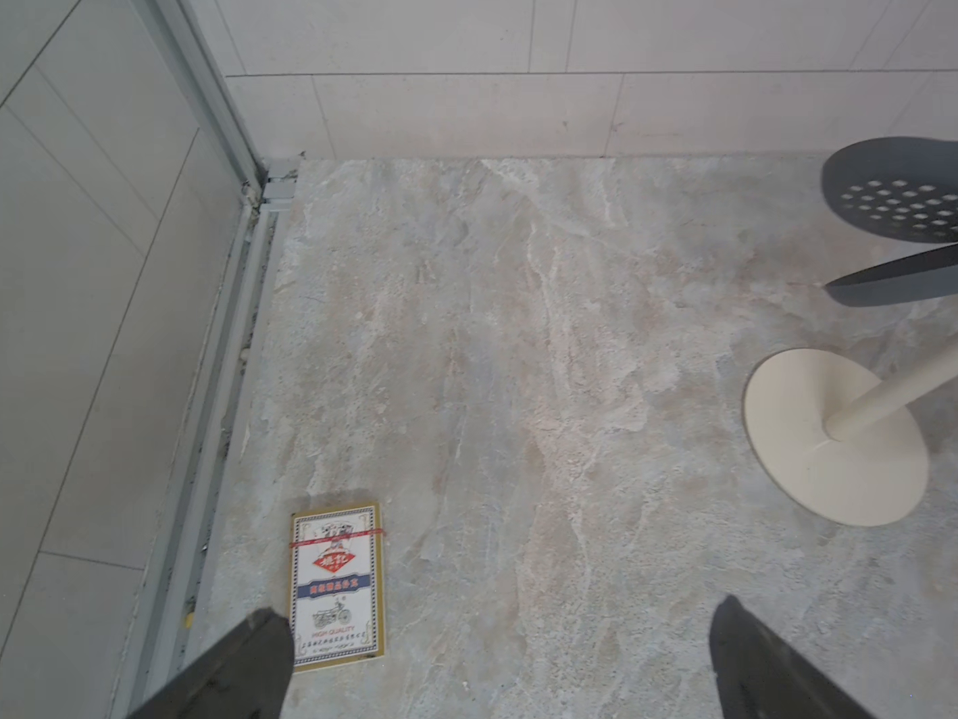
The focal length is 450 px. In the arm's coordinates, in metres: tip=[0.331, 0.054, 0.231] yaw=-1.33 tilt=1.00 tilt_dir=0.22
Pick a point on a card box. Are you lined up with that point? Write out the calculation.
Card box: pixel (337, 590)
Where the gripper would land if lowered straight down: (490, 644)
Error right in the image ≈ -0.094 m
Error up in the image ≈ 0.026 m
Image right, in the arm's axes = (cos(yaw), sin(yaw)) = (cos(-1.33), sin(-1.33)) = (0.238, -0.971)
Image up, in the arm's axes = (-sin(yaw), cos(yaw)) = (0.971, 0.238)
Move = error right × image right + error up × image up = -0.094 × (0.238, -0.971) + 0.026 × (0.971, 0.238) = (0.003, 0.097) m
Goal = tip + move = (0.331, 0.054) + (0.003, 0.097) = (0.334, 0.151) m
Length of the move = √(0.003² + 0.097²) = 0.097 m
Lined up (within 0.02 m)? 0.097 ≥ 0.02, so no
